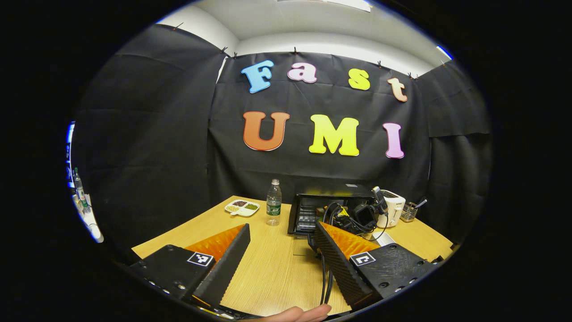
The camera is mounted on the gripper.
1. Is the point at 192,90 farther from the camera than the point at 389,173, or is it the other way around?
point at 389,173
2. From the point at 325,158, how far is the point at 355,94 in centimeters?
61.3
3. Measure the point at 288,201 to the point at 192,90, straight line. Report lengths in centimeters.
106.8
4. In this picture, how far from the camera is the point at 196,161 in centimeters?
81.2
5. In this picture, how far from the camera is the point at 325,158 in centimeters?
90.6
